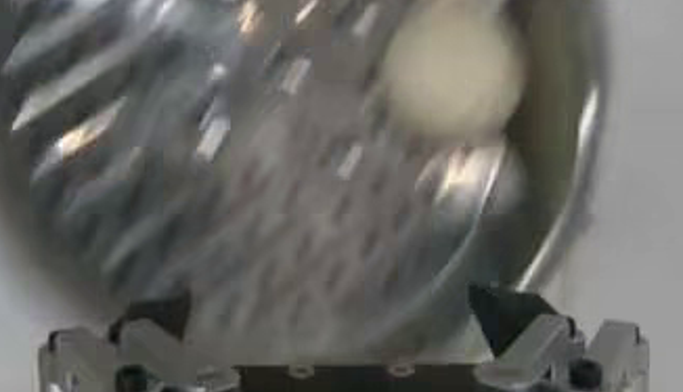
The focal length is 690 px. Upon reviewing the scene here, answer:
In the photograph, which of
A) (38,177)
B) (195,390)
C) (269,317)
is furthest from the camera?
(269,317)

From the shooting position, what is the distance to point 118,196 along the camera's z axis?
0.31m

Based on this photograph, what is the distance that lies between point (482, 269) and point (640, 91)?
11.97 inches

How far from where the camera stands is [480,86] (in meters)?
0.36

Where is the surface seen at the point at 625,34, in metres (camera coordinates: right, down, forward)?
(0.240, -0.137, 0.588)

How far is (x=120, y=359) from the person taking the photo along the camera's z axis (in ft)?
0.54

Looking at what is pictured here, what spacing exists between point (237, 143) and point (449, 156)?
114mm

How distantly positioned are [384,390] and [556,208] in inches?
7.65

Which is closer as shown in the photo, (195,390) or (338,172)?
(195,390)

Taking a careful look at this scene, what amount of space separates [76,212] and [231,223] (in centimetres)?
7.1

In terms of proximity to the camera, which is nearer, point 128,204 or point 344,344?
point 128,204

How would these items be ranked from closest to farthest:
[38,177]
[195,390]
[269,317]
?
[195,390], [38,177], [269,317]

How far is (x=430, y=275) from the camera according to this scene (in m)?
0.36

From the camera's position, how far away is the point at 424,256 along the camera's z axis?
14.31 inches

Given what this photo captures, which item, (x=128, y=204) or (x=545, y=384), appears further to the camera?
(x=128, y=204)

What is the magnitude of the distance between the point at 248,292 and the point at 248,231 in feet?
0.09

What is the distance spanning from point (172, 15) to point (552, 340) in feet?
0.76

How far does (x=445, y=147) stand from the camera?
1.209 ft

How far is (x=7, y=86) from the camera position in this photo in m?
0.29

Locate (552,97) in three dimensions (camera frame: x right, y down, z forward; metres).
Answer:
(0.107, -0.050, 0.355)

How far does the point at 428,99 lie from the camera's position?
1.173 feet

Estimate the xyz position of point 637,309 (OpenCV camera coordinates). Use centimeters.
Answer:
(21.4, 8.1, 51.9)

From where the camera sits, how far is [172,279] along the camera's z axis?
315mm
